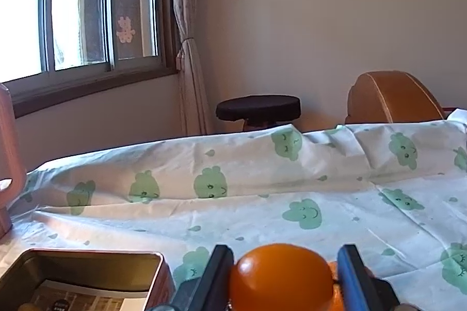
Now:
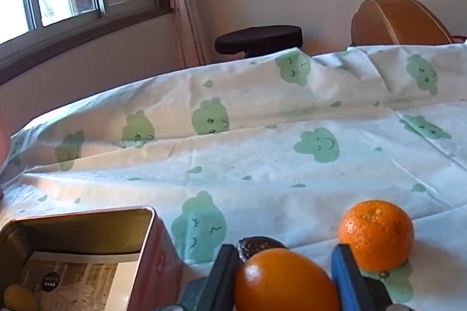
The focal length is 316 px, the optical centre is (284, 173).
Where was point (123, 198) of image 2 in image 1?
[129, 245]
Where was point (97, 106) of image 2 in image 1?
[108, 161]
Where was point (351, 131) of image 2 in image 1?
[334, 203]
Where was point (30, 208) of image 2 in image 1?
[40, 243]
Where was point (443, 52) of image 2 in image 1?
[424, 129]
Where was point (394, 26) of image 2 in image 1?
[387, 99]
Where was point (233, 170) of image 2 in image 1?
[228, 231]
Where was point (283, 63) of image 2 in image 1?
[278, 139]
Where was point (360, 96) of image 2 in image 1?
[344, 171]
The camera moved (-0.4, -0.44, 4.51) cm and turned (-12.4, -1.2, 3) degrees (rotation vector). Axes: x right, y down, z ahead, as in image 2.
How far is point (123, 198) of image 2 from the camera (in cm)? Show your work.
In image 1: (129, 245)
Lens distortion: too large to triangulate
Depth by eye ~ 26.2 cm
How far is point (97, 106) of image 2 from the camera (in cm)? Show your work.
In image 1: (108, 161)
Lens distortion: too large to triangulate
Depth by eye ~ 35.1 cm
